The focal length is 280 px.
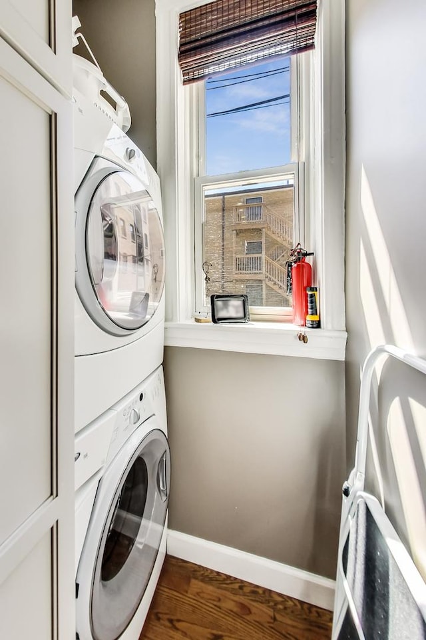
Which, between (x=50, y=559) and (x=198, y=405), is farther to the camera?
(x=198, y=405)

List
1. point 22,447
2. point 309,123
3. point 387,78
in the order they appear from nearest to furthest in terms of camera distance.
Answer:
point 22,447
point 387,78
point 309,123

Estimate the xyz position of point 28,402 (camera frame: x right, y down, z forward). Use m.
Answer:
(-0.29, 0.13, 0.44)

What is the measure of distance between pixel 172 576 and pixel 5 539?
1213mm

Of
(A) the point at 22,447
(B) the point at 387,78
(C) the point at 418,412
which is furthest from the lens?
(B) the point at 387,78

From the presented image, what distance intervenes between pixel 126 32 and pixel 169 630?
8.53 feet

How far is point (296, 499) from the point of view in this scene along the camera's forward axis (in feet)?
3.87

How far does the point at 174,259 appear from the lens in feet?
4.29

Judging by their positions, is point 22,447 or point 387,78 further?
point 387,78

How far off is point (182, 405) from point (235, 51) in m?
1.62

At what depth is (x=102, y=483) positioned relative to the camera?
744mm

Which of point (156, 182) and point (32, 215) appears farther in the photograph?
point (156, 182)

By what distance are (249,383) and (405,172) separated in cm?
90

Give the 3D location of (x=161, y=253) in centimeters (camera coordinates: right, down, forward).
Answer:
(-21, -28, 116)

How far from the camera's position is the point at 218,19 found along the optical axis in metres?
1.24

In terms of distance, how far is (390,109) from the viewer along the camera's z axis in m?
0.71

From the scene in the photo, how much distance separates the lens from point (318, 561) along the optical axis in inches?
45.4

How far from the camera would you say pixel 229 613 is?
1.12 m

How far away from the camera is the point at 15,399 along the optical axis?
0.42m

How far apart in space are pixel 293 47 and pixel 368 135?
68 cm

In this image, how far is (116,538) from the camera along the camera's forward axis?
2.92 feet

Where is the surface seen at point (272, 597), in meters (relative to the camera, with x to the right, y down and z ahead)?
(0.25, 1.17, 1.18)

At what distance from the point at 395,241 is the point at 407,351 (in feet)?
0.92
